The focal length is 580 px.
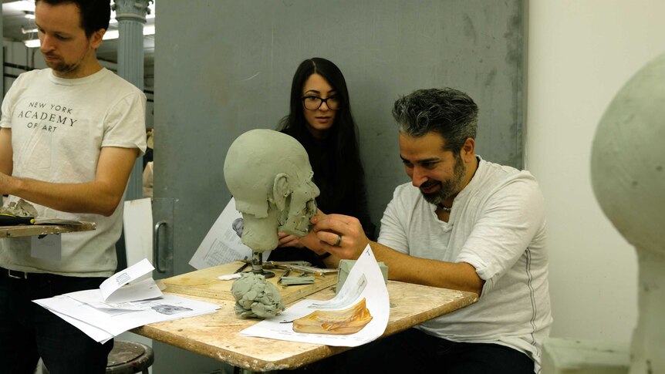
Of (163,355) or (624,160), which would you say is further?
(163,355)

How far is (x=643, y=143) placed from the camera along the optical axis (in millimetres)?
498

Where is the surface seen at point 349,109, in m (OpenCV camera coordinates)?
(0.08, -0.35, 2.63)

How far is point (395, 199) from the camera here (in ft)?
7.78

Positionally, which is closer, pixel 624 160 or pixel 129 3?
pixel 624 160

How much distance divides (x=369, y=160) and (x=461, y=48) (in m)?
0.67

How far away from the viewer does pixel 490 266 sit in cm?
182

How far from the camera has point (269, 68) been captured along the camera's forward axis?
304 cm

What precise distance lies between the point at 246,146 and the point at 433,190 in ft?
2.34

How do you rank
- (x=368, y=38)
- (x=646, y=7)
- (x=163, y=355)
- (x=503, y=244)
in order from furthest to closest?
(x=163, y=355) → (x=368, y=38) → (x=646, y=7) → (x=503, y=244)

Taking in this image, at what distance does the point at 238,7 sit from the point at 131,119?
125 centimetres

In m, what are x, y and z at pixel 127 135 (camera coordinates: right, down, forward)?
(-0.74, -0.19, 2.09)

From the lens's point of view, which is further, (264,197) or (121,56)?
(121,56)

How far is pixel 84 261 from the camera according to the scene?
2.00 metres

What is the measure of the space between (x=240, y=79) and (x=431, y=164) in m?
1.44

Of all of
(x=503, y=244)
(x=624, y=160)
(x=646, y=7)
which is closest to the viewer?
(x=624, y=160)

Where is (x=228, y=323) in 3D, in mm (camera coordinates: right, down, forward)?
(-262, 345, 1455)

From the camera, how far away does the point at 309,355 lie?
3.99 feet

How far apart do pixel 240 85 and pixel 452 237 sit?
61.7 inches

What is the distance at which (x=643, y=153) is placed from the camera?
0.50 meters

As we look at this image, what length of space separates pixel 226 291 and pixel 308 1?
5.65 feet

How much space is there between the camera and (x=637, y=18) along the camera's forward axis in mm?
2217

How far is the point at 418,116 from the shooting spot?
6.70 ft
